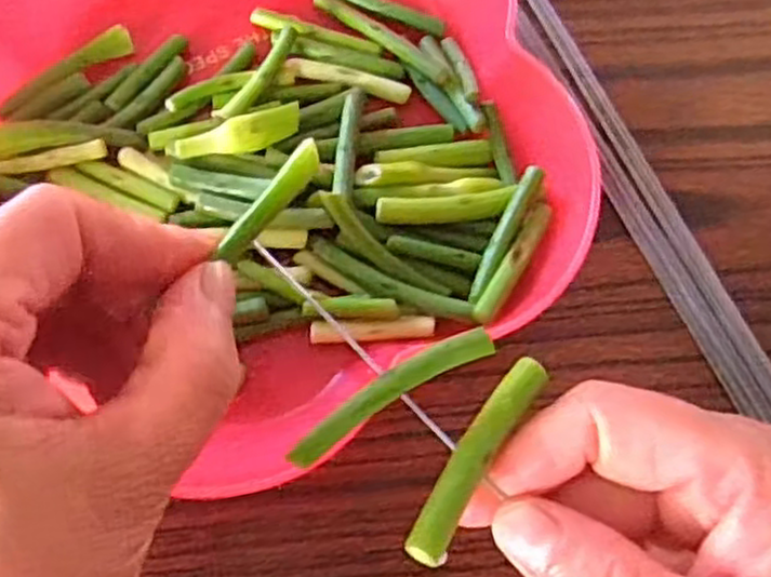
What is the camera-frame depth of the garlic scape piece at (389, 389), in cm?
18.2
